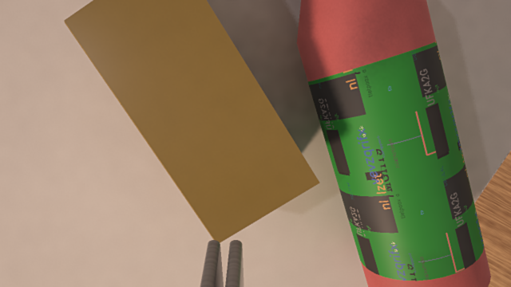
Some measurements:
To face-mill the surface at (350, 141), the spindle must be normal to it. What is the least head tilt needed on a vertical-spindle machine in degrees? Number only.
49
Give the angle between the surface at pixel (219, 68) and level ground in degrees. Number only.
0
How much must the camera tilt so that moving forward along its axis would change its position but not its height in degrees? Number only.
81
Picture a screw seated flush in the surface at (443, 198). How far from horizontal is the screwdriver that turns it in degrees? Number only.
78
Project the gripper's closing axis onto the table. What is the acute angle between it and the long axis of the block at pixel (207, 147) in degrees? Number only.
58
